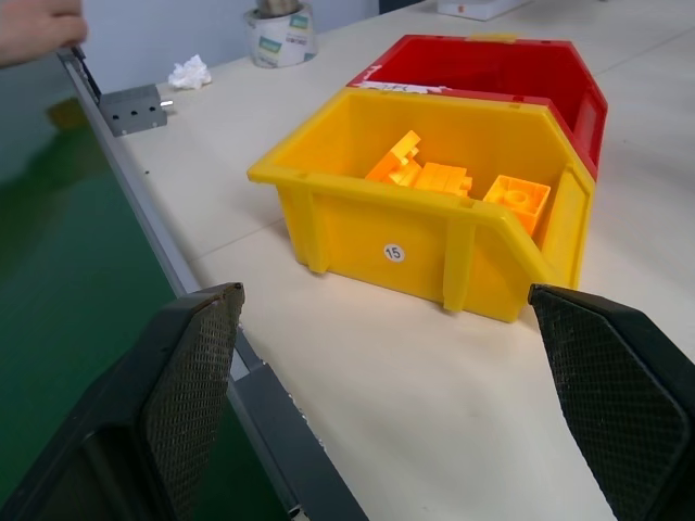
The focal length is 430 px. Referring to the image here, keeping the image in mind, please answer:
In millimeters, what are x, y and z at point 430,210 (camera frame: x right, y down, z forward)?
(37, -24, 197)

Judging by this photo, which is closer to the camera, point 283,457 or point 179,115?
point 283,457

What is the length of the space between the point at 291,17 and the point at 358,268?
1.433ft

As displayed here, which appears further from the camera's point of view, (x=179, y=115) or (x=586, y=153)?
(x=179, y=115)

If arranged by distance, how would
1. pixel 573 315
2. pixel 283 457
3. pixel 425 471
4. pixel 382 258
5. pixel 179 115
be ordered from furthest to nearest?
1. pixel 179 115
2. pixel 382 258
3. pixel 425 471
4. pixel 283 457
5. pixel 573 315

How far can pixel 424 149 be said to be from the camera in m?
0.300

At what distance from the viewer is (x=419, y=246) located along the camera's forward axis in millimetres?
221

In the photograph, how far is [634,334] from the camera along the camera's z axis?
7.0 centimetres

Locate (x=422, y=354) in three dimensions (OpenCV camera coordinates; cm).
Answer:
(3.8, 4.7, 22.0)

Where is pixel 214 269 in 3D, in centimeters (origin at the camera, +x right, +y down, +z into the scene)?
(-9.0, 0.5, 29.0)

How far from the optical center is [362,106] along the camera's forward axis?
0.985 ft

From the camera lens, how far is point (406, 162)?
0.283 meters

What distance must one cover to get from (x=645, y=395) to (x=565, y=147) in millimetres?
228

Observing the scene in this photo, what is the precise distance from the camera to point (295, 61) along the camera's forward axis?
1.884ft

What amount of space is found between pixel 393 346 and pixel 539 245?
0.091m

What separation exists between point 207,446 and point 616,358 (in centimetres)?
7.2

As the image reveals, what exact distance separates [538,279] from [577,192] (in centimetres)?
9.1

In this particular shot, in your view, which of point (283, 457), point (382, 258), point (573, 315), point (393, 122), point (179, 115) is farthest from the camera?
point (179, 115)

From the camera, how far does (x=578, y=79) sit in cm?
33.0

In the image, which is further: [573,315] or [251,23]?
[251,23]

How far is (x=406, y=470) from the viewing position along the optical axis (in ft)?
0.579

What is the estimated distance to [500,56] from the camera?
34.8 centimetres

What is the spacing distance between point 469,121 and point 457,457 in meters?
0.199
